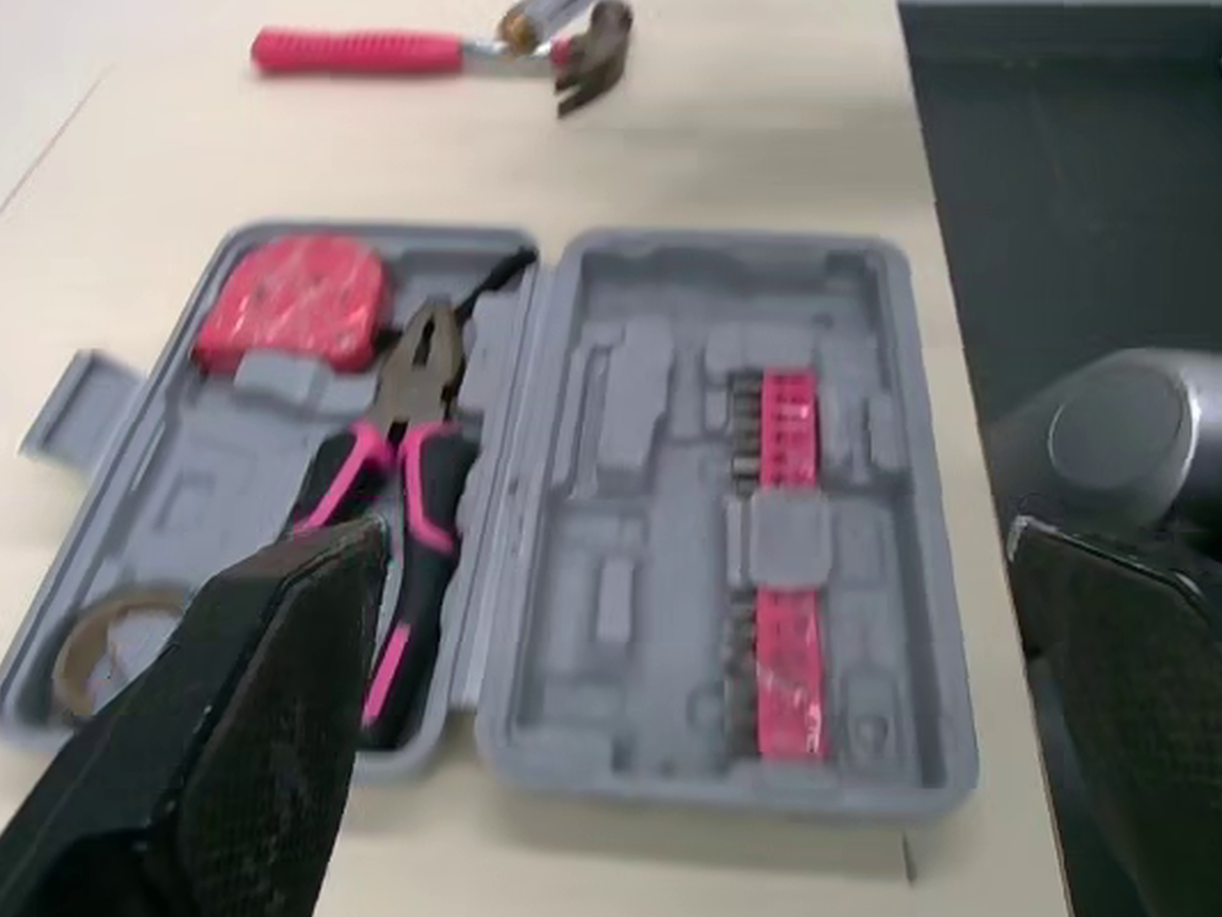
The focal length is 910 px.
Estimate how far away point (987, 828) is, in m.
0.216
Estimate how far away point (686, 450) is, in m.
0.276
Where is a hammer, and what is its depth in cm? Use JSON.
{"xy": [585, 63], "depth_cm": 39.9}
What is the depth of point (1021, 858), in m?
0.213
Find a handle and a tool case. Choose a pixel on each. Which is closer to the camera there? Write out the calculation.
Handle: at (280, 51), depth ≈ 41.9 cm
Tool case: at (611, 533), depth ≈ 25.9 cm
Depths: 25.9 < 41.9
Closer to the camera: tool case
